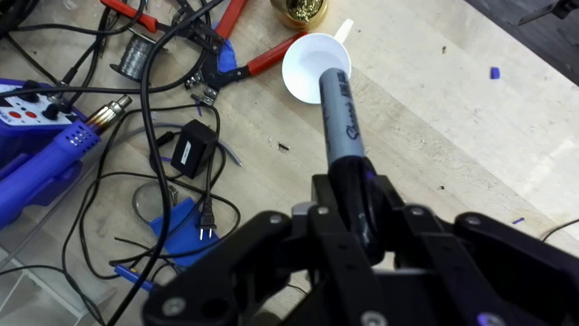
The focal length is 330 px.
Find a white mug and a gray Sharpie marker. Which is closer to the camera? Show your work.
White mug: at (301, 64), depth ≈ 35.9 cm
Gray Sharpie marker: at (342, 115), depth ≈ 18.5 cm
Depths: 18.5 < 35.9
Closer to the camera: gray Sharpie marker
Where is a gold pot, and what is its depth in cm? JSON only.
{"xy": [291, 21], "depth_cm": 39.0}
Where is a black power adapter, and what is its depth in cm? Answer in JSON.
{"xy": [201, 144], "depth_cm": 41.0}
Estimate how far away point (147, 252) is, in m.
0.492
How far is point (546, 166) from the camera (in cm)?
40.2
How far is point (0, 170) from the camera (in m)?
0.374
